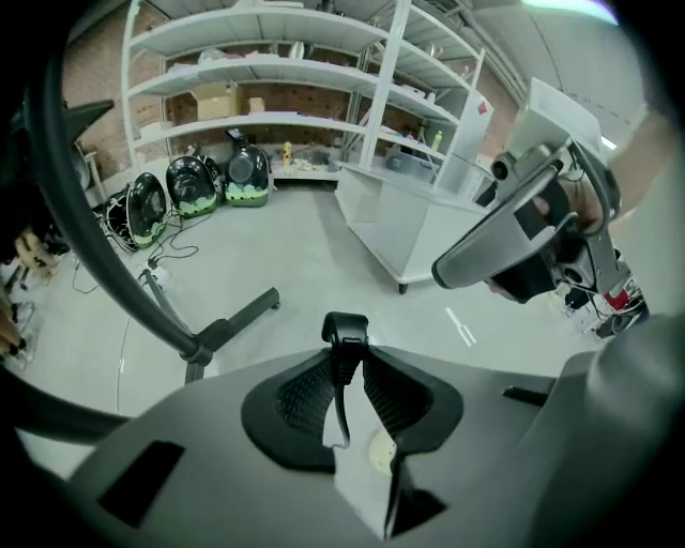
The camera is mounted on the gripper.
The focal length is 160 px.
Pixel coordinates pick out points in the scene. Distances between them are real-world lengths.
Question: What's the distance between the spot at (361,131) and the spot at (277,364)?
Answer: roughly 157.8 centimetres

Question: Tell me how far into the scene the spot at (431,164) sits, measured from the camera.
Answer: roughly 151.0 centimetres

Question: Which one is closer to the lens, the spot at (454,315) or the spot at (204,313), in this image?
Answer: the spot at (204,313)

